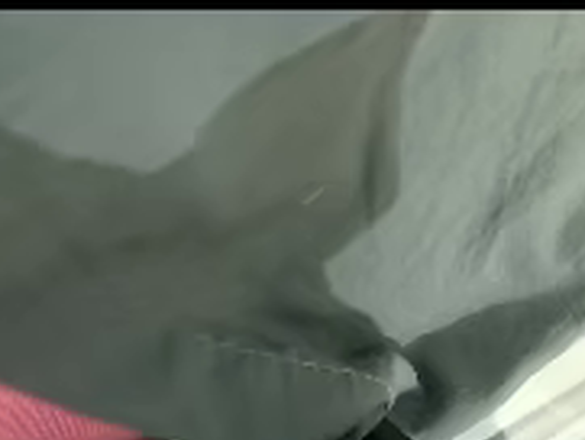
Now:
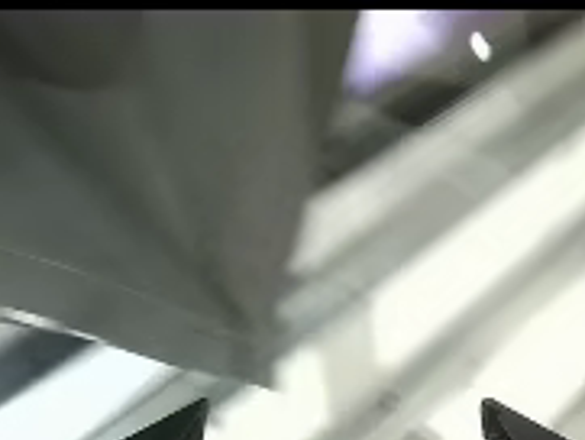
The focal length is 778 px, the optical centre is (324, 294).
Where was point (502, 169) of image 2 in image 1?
out of view
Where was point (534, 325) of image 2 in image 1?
out of view
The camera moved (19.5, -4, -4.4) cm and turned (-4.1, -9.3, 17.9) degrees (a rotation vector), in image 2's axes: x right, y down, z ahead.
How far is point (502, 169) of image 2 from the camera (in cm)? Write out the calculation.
Same point in image 1: out of view, so can't triangulate
Depth by eye: about 39.2 cm
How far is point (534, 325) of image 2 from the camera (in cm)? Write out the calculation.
Same point in image 1: out of view, so can't triangulate
Depth by eye: about 46.0 cm
